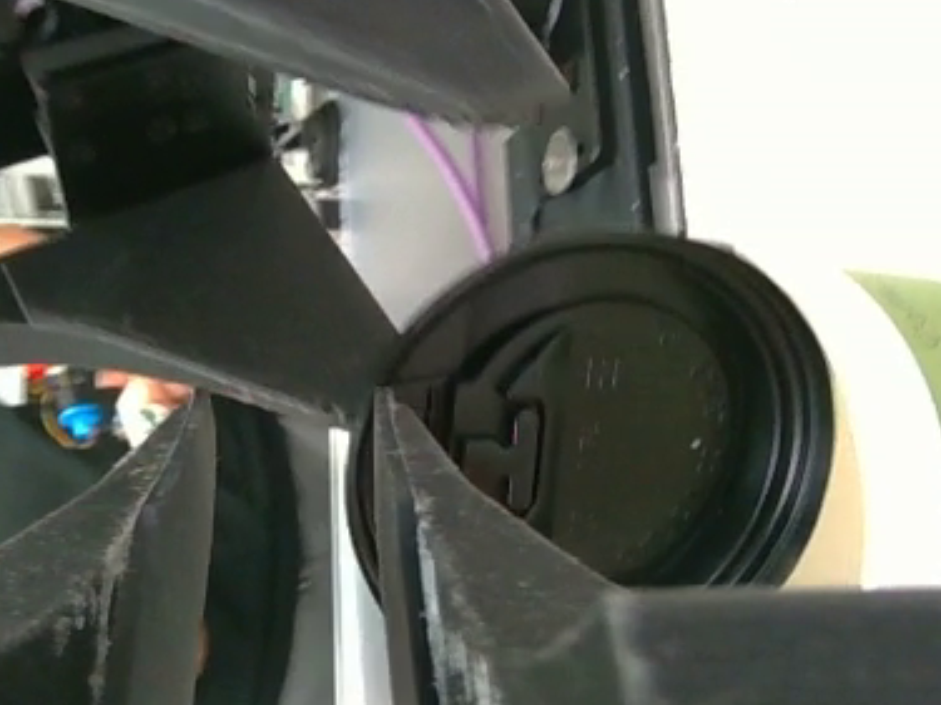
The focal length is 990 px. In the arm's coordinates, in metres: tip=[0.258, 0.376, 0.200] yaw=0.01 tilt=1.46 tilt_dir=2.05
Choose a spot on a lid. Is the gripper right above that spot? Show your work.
Lid: at (631, 410)
Spot straight below the gripper: (763, 422)
Gap right in the picture ≈ -0.012 m
Gap up in the picture ≈ 0.003 m
Picture right, in the arm's axes = (cos(yaw), sin(yaw)) = (cos(0.01), sin(0.01)) = (1.000, 0.010)
Picture up, in the arm's axes = (-sin(yaw), cos(yaw)) = (-0.010, 1.000)
Move = gap right * picture right + gap up * picture up = -0.012 * (1.000, 0.010) + 0.003 * (-0.010, 1.000) = (-0.012, 0.003) m
Goal = tip + move = (0.258, 0.376) + (-0.012, 0.003) = (0.246, 0.379) m
Distance to move = sqrt((-0.012)^2 + 0.003^2) = 0.012 m
Lined up (within 0.02 m)? 0.012 < 0.02, so yes
